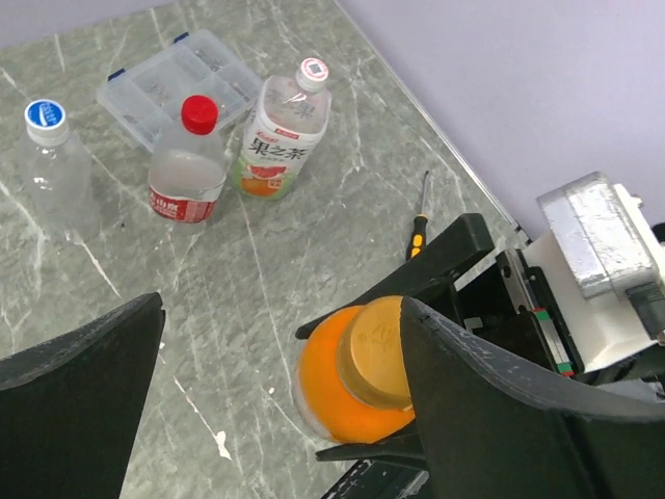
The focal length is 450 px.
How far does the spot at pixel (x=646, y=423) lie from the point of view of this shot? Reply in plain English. 46mm from the camera.
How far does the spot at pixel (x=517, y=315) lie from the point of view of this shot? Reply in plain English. 210mm from the camera.
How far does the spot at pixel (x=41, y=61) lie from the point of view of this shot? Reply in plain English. 575mm from the camera.
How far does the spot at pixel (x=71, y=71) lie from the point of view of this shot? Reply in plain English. 588mm from the camera.
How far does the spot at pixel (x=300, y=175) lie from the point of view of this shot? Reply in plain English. 677mm from the camera.
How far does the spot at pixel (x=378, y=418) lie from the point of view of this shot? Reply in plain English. 195mm from the camera.
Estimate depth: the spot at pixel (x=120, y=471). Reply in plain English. 111mm.
